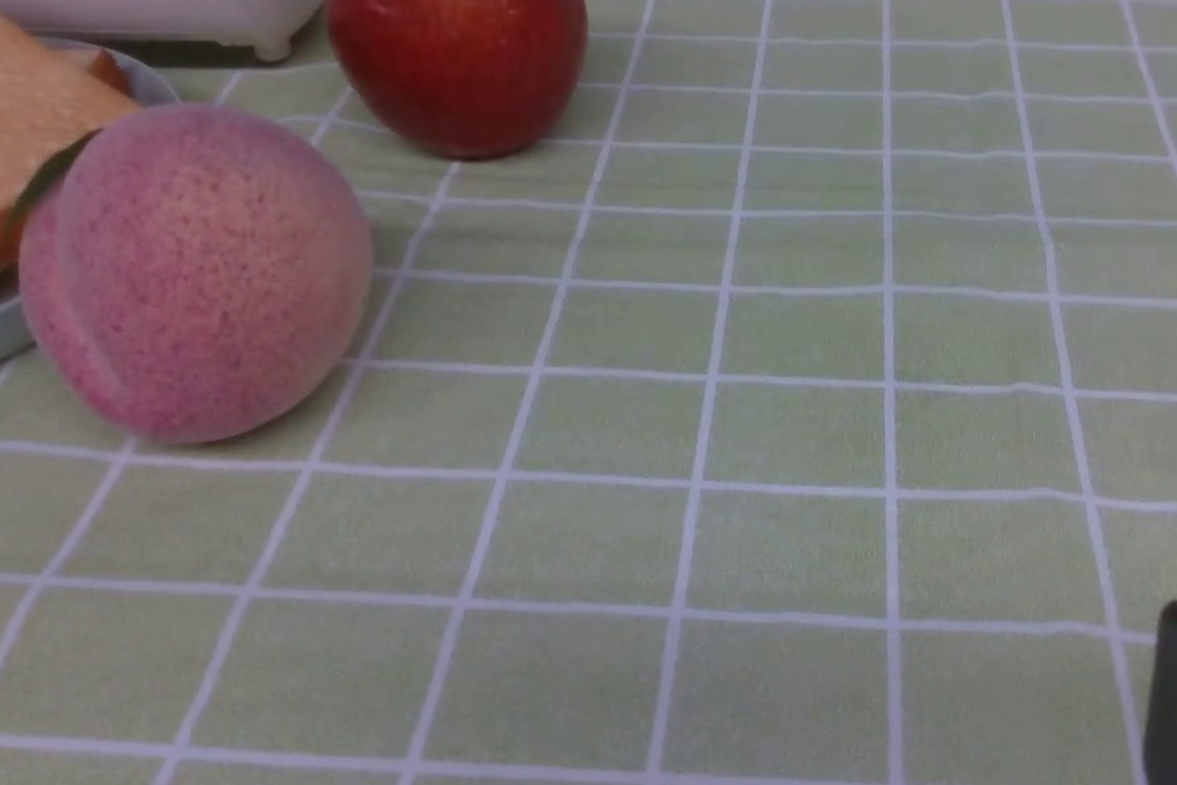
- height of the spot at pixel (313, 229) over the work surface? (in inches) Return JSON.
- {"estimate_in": 2.1}
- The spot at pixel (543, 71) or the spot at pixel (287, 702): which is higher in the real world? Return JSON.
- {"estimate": "spot at pixel (543, 71)"}
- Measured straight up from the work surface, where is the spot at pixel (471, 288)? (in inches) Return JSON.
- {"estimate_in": 0.0}
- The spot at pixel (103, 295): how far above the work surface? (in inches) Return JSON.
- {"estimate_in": 2.1}
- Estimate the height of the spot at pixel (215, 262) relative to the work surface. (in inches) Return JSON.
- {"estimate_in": 2.3}
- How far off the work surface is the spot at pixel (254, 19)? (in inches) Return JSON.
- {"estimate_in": 1.1}
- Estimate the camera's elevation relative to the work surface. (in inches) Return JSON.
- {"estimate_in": 8.5}
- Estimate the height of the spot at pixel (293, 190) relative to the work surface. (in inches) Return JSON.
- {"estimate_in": 2.4}
